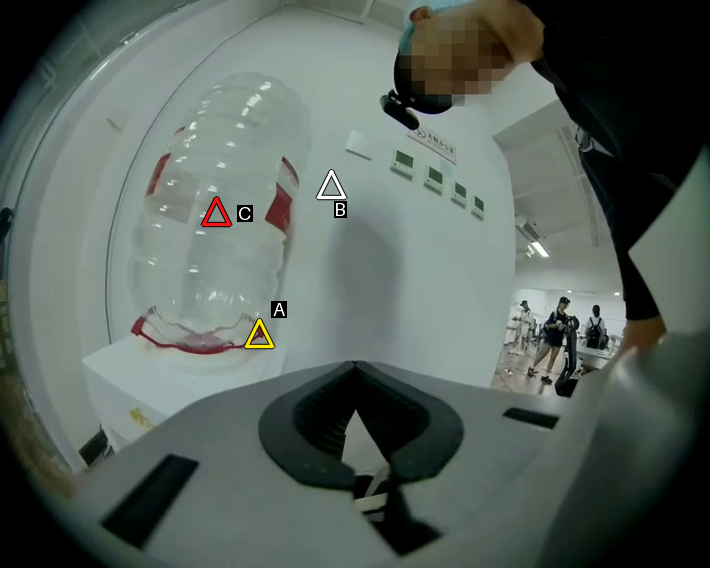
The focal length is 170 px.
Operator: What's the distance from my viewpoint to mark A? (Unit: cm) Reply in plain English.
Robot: Estimated at 27.6 cm.
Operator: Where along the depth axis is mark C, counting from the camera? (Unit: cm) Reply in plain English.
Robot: Its depth is about 15.2 cm.
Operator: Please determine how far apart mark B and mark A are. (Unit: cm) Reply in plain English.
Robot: It's about 41.1 cm.
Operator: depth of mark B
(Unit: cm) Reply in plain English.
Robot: Its depth is about 42.8 cm.
